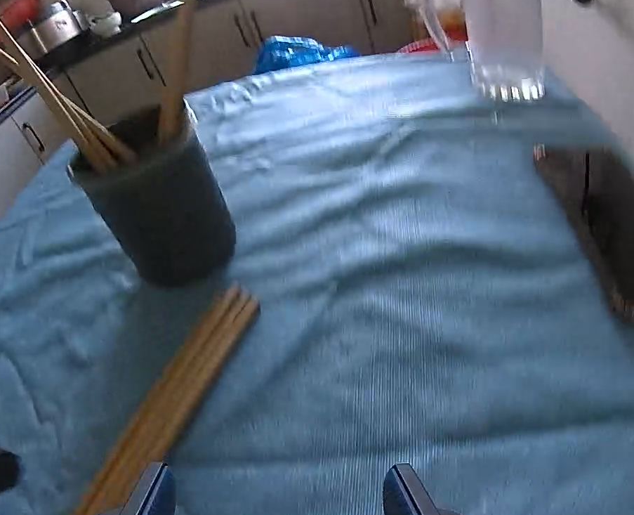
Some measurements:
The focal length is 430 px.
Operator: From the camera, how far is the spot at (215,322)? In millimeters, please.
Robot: 242 mm
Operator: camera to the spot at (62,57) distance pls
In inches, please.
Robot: 52.8 in
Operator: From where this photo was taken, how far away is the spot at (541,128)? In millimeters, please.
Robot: 336 mm
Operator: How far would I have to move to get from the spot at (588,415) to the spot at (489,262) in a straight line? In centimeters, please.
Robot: 10.5 cm
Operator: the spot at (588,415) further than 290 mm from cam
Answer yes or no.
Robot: no
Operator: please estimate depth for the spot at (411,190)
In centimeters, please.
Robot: 29.8 cm
